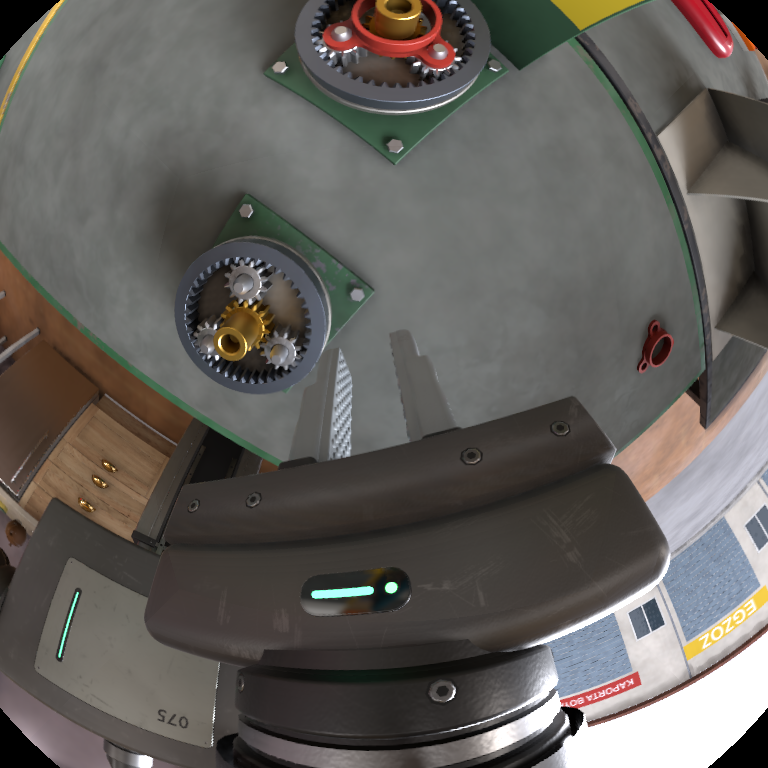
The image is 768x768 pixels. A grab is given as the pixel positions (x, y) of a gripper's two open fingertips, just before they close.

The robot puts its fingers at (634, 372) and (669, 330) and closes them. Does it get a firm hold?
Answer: Yes

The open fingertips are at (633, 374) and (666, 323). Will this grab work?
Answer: Yes

